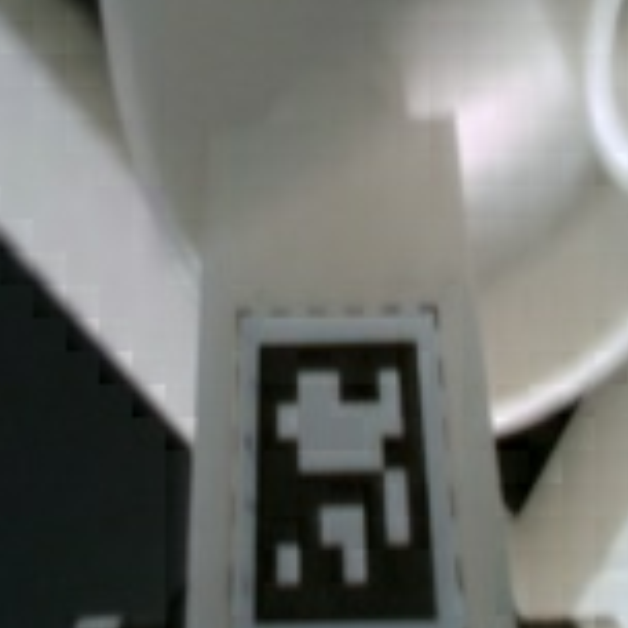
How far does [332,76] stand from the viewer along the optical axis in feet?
0.393

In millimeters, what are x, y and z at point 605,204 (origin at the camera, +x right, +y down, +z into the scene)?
(56, -12, 128)

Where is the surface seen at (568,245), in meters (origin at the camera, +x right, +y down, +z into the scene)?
(0.050, -0.008, 0.130)

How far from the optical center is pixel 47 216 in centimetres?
11.9

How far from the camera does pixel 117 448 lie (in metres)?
0.158

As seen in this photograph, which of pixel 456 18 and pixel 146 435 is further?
pixel 146 435

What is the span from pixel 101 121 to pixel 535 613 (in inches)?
3.94

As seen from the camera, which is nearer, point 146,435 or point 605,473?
point 605,473

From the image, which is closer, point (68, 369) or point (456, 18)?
point (456, 18)

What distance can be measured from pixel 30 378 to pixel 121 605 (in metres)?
0.040

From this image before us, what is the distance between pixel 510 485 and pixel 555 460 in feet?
0.034

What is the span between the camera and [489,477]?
0.251 ft

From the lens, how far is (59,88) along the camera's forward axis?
118mm

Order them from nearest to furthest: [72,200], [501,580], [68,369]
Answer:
[501,580] < [72,200] < [68,369]

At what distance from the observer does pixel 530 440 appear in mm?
147

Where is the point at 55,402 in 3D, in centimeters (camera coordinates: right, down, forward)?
(-6.2, 1.2, 15.7)

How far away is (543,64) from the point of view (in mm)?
126

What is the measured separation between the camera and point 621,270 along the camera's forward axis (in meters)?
0.124

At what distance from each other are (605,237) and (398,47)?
45 mm

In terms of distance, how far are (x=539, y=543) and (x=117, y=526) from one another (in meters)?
0.099

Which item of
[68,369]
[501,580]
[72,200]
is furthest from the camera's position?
[68,369]

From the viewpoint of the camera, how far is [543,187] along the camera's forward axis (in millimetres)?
130

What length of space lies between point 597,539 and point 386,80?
0.063 meters
